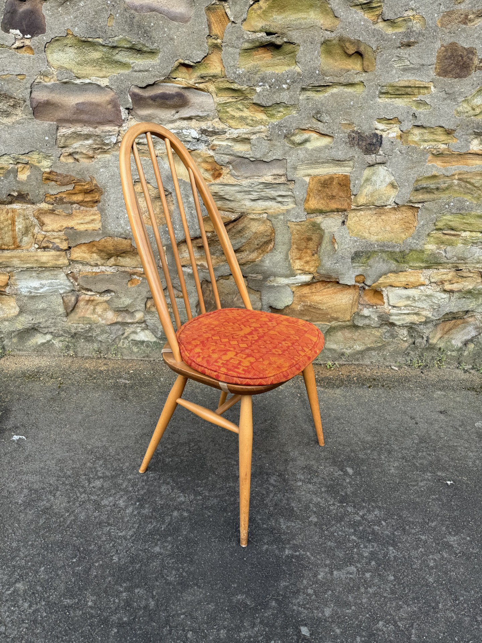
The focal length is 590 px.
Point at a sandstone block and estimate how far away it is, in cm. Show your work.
Pixel: (96, 56)
Edges: (45, 53), (157, 57)
Apparent size = sqrt((157 - 45)^2 + (57 - 53)^2) = 112 px
Physical size: about 35.1 cm
Depth = focal length * physical size / apparent size = 590 * 35.1 / 112 = 184.9 cm
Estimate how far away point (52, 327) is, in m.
2.21
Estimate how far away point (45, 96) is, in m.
1.88
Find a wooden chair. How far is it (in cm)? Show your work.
Pixel: (216, 332)
Edges: (136, 126), (245, 544)
Apparent size = sqrt((245 - 136)^2 + (544 - 126)^2) = 432 px
Physical size: about 107.6 cm
Depth = focal length * physical size / apparent size = 590 * 107.6 / 432 = 147.0 cm
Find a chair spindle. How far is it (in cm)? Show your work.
Pixel: (157, 233)
Edges: (134, 143), (180, 327)
Apparent size = sqrt((180 - 134)^2 + (327 - 143)^2) = 190 px
Physical size: about 50.5 cm
Depth = focal length * physical size / apparent size = 590 * 50.5 / 190 = 156.8 cm
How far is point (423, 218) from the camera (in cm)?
200.2
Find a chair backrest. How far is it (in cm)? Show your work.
Pixel: (142, 229)
Edges: (144, 123), (180, 360)
Apparent size = sqrt((180 - 144)^2 + (360 - 123)^2) = 240 px
Physical size: about 63.6 cm
Depth = focal length * physical size / apparent size = 590 * 63.6 / 240 = 156.3 cm
